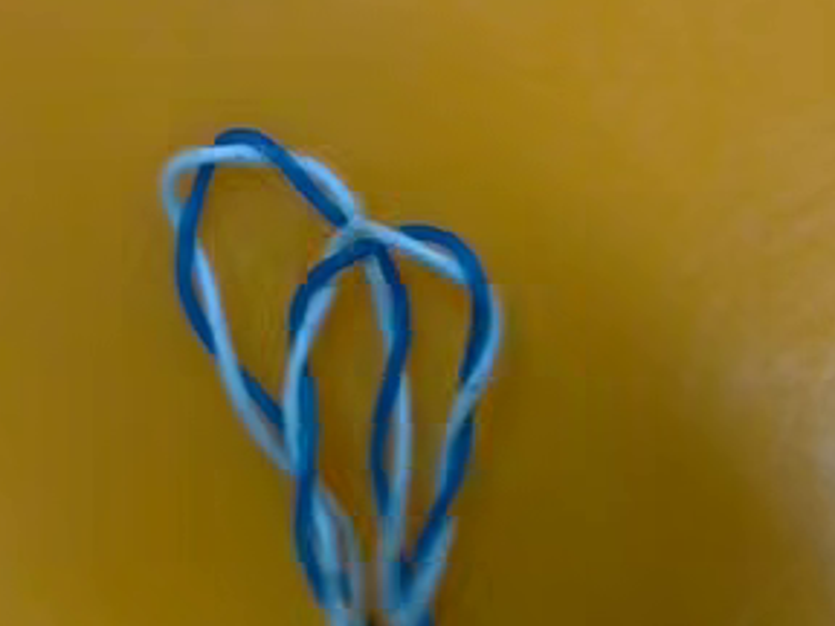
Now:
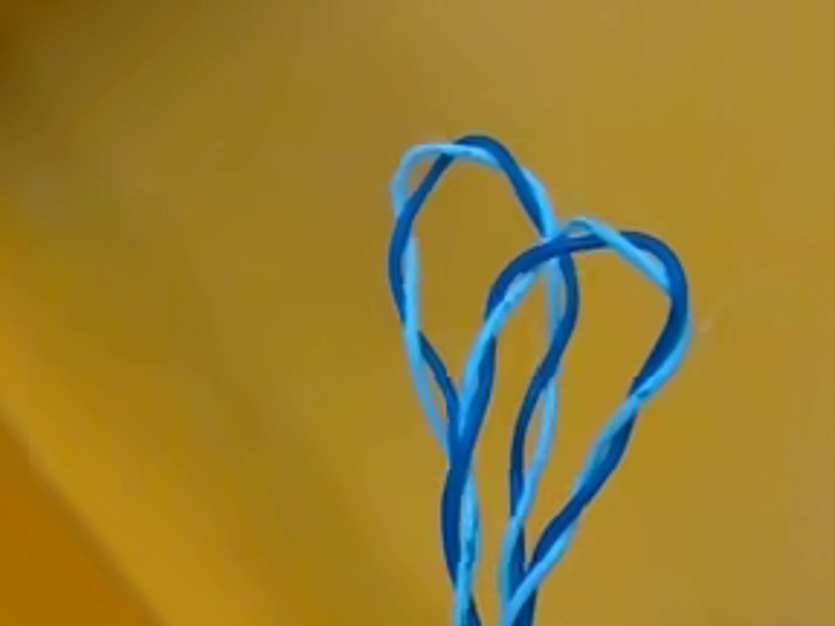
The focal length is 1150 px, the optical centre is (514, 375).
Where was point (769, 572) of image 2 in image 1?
out of view
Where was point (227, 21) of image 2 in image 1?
out of view
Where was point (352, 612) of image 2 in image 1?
out of view
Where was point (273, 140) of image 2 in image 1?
out of view
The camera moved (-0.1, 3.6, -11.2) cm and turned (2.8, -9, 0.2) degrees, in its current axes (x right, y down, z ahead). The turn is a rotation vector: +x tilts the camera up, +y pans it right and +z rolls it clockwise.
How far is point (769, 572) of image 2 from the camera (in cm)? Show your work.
Match in image 1: out of view, so can't triangulate
Estimated depth ≈ 20.9 cm
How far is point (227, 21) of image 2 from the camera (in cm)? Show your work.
Match in image 1: out of view, so can't triangulate
Estimated depth ≈ 20.2 cm
